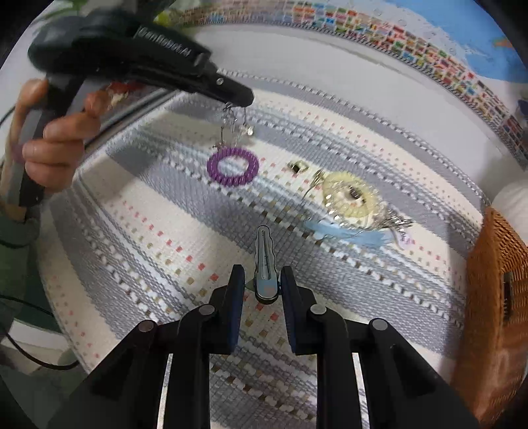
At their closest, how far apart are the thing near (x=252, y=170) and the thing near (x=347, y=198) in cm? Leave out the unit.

7

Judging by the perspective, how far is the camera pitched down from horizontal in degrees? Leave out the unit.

57

